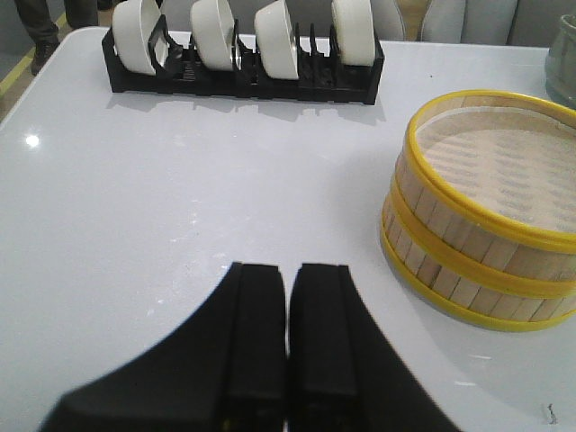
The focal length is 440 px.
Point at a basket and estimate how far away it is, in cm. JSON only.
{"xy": [479, 211], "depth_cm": 34.2}
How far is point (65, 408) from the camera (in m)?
0.061
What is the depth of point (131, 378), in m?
0.068
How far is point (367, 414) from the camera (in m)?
0.067
